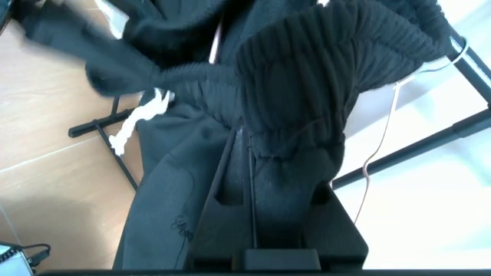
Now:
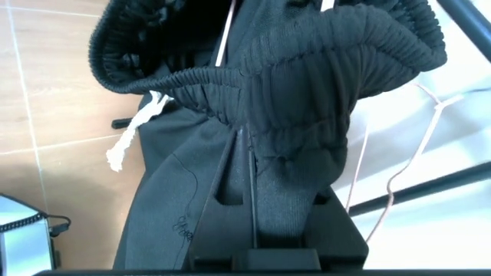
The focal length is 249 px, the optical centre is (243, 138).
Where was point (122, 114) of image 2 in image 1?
[77, 121]
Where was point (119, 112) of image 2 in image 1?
[73, 119]
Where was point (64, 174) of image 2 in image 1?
[28, 197]
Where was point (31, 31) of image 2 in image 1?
out of view
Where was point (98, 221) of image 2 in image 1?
[79, 236]
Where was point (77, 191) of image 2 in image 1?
[48, 211]
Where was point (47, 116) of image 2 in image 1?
out of view
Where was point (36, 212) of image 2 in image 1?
[8, 247]
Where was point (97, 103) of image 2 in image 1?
[45, 113]
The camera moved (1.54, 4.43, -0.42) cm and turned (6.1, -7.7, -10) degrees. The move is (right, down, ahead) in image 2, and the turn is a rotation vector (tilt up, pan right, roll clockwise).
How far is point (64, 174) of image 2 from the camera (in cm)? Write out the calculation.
In image 1: (28, 197)
Lens distortion: too large to triangulate
Estimated depth ≈ 103.7 cm
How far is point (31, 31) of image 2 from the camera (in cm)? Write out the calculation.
In image 1: out of view, so can't triangulate
Estimated depth ≈ 120.7 cm
